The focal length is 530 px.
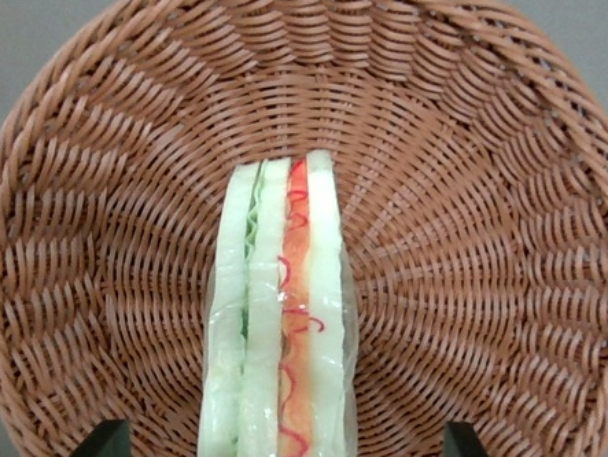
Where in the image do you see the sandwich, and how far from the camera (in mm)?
(276, 376), 178 mm

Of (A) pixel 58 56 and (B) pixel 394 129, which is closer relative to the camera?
(A) pixel 58 56

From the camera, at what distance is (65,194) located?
25.4 cm

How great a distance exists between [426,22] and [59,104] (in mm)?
156

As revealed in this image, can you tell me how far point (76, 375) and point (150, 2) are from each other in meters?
0.177

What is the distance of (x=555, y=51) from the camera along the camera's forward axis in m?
0.208

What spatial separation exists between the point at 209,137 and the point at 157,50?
48 mm

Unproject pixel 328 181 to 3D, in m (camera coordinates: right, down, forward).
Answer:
(0.011, -0.020, 0.230)

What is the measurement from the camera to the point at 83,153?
252mm

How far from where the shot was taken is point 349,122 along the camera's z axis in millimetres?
262

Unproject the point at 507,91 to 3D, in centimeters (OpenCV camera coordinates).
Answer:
(8.7, -5.8, 22.6)

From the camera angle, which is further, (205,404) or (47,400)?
(47,400)

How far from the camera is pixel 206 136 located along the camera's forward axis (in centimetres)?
26.7

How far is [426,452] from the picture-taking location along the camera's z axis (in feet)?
0.894

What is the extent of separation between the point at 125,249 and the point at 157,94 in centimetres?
7.9

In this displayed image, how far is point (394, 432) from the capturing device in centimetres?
27.2

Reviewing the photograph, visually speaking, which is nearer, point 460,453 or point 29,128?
point 460,453

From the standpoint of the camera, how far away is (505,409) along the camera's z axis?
0.260m
